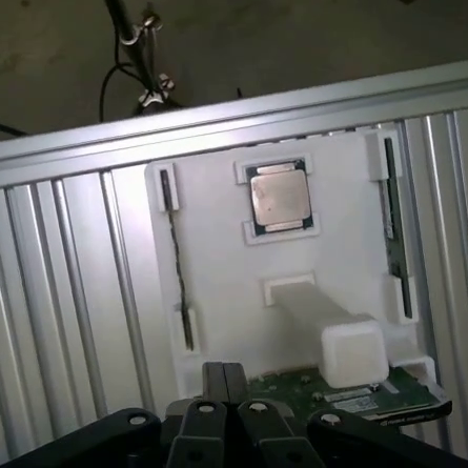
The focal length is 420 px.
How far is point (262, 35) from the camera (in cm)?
117.1
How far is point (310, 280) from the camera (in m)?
0.321
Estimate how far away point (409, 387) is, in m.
0.277
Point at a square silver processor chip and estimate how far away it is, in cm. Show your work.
Position in the image: (279, 186)
Opposite edges: (275, 164), (284, 230)
Apparent size = sqrt((284 - 275)**2 + (230 - 164)**2) = 67 px
True size ~ 5.0 cm
Depth = focal length * true size / apparent size = 420 * 5.0 / 67 = 31.3 cm
